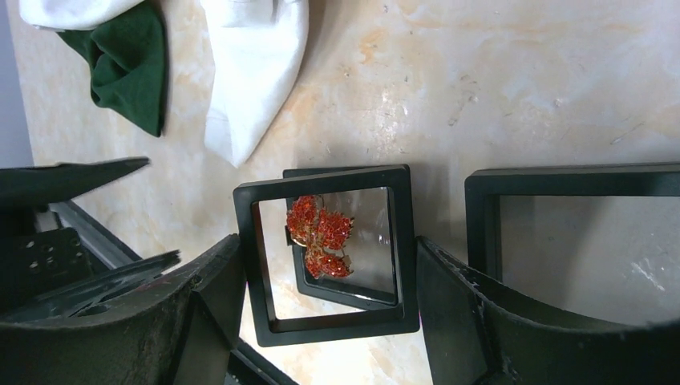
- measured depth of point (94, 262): 42cm.
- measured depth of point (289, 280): 21cm.
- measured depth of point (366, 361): 19cm.
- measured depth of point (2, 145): 54cm.
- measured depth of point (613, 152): 11cm.
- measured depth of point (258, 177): 21cm.
